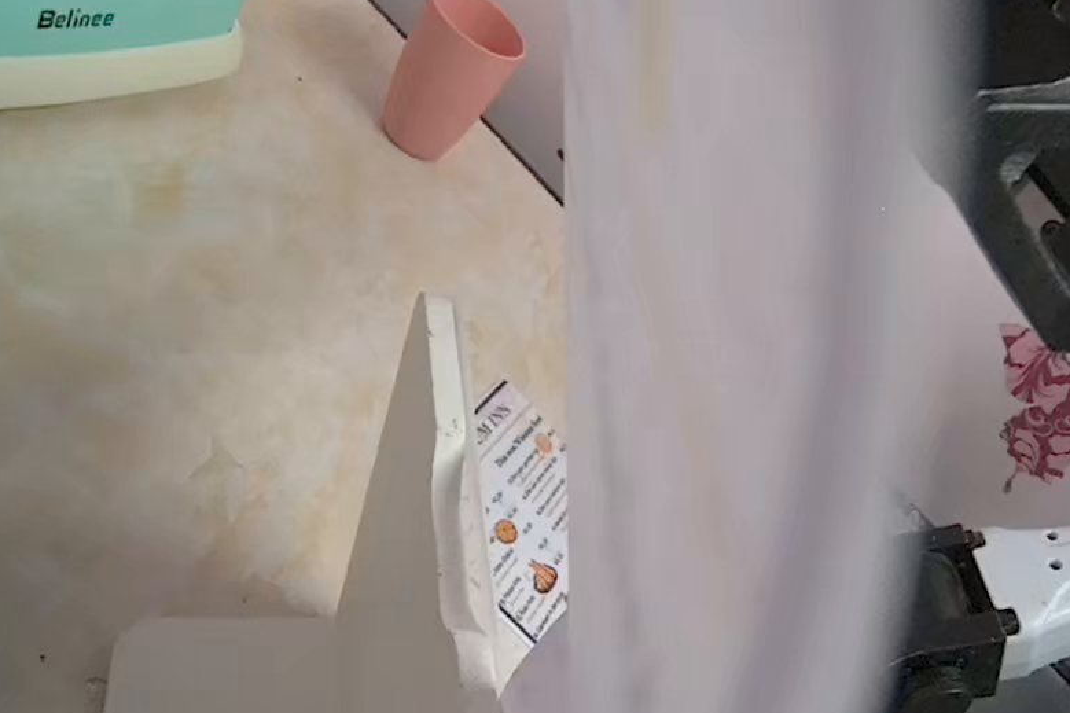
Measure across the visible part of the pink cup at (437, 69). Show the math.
Real size ≈ 7.2 cm
Opposite edges: (402, 54), (496, 96)
Size in the image = sqrt((496 - 402)^2 + (96 - 54)^2) = 103 px
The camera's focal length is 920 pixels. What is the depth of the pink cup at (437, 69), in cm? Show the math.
Depth = focal length * real size / size in the image = 920 * 7.2 / 103 = 64.3 cm
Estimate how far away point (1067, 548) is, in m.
0.466
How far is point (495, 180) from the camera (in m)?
0.747
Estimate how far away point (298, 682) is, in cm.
38.6
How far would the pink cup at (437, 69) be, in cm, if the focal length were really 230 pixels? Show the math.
Depth = focal length * real size / size in the image = 230 * 7.2 / 103 = 16.1 cm
